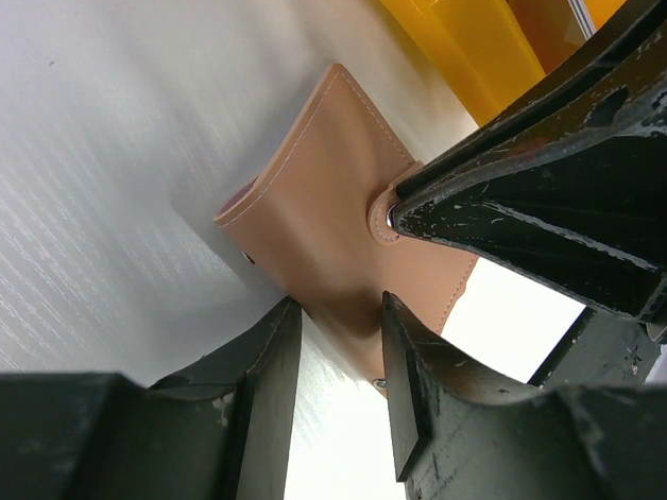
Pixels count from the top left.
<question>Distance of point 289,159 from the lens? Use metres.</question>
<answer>0.129 metres.</answer>
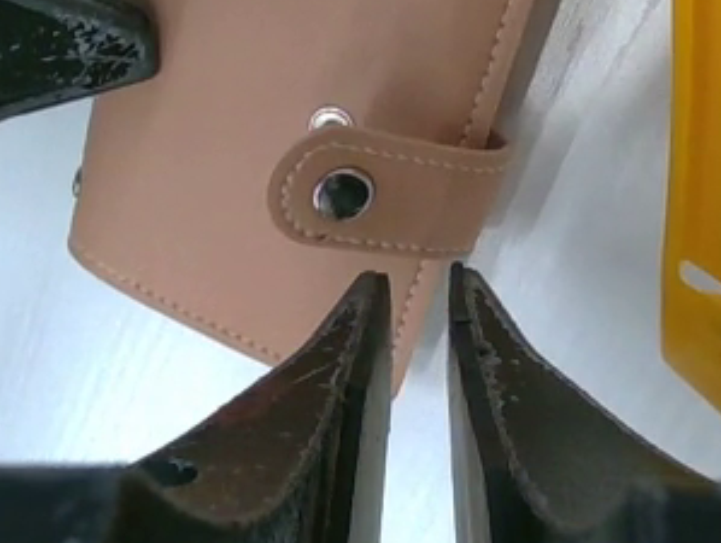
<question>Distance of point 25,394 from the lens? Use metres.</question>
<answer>0.256 metres.</answer>
